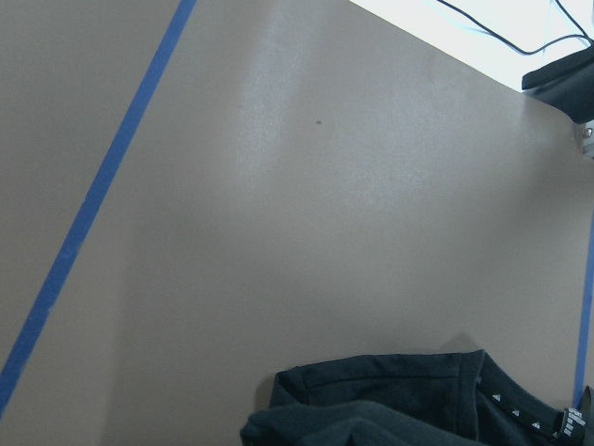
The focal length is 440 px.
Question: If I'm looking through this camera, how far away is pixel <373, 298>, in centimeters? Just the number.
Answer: 31.3

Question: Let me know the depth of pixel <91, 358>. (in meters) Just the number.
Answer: 0.251

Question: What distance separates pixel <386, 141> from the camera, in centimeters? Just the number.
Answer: 34.6

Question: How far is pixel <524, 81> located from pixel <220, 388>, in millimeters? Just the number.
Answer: 427

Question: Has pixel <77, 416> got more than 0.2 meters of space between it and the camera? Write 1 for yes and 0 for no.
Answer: 1

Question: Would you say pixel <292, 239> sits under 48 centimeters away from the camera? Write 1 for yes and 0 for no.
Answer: 1

